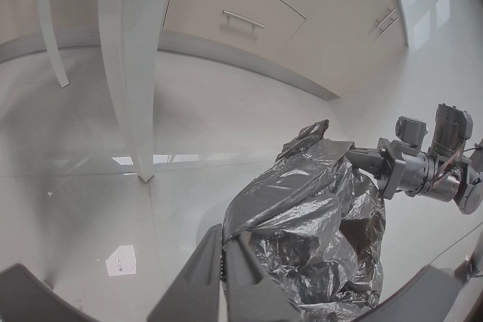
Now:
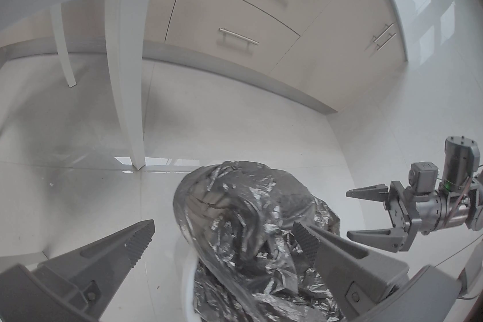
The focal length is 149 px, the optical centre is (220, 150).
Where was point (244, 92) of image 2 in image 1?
[249, 79]
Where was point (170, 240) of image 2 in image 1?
[189, 247]
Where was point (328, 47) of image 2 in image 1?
[333, 31]
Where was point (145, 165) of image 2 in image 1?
[152, 165]
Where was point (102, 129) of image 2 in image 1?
[99, 128]
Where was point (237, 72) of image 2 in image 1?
[240, 59]
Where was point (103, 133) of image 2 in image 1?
[101, 132]
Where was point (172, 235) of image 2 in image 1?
[190, 241]
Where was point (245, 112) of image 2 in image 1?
[252, 100]
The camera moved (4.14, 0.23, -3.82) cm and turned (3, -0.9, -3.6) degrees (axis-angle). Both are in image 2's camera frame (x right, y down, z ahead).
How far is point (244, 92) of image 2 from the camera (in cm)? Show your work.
Match in image 1: (249, 79)
Lens distortion: small
With the camera's turn undone = (249, 79) rotated by (-3, 0.9, 3.6) degrees = (255, 90)
Parallax in x = 255 - 244 = 11 px
Pixels from centre = 255 - 220 = 35 px
Depth = (focal length · move right - pixels from centre · move ahead) / parallax = (149 · 4.14 - 35 · (-3.82)) / 11 = (616.86 - (-133.7)) / 11 = 750.56 / 11 = 68.2 cm
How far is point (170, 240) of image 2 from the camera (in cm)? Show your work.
Match in image 1: (189, 247)
Lens distortion: too large to triangulate
Depth by eye ≈ 29.9 cm
